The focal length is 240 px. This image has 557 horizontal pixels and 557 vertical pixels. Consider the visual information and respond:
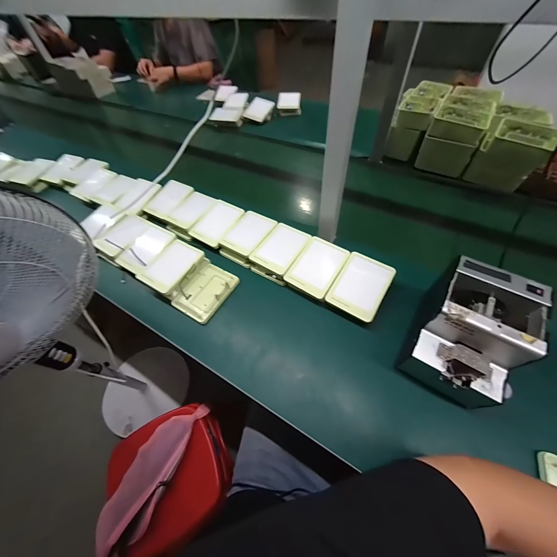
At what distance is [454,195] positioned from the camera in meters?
0.74

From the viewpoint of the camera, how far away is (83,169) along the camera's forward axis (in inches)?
32.95

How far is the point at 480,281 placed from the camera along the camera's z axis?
36.8cm

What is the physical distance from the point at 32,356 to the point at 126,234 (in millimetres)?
356

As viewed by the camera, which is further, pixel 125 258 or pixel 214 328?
pixel 125 258

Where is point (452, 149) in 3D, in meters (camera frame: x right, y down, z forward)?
(0.524, -0.388, 0.710)

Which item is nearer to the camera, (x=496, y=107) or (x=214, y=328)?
(x=214, y=328)

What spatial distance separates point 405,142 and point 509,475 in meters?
0.86

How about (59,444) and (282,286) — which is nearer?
(282,286)

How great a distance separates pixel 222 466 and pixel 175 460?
0.407 feet

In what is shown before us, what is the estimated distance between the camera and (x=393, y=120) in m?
0.73

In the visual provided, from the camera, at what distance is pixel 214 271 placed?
57.7 centimetres

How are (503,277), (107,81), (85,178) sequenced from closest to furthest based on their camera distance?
(503,277) → (85,178) → (107,81)

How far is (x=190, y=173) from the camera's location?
936 mm

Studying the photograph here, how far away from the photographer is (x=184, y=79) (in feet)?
4.62

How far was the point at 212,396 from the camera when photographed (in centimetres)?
74.8

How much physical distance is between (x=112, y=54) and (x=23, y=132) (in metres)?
1.02

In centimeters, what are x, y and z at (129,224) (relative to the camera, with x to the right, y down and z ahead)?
(-43.0, -15.6, 68.3)

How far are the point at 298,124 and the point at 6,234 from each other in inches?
40.54

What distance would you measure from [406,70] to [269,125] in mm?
572

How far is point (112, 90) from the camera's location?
1378mm

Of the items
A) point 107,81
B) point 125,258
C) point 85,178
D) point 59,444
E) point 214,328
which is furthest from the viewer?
point 107,81

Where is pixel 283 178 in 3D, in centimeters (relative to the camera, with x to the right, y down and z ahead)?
(1.9, -38.5, 91.5)
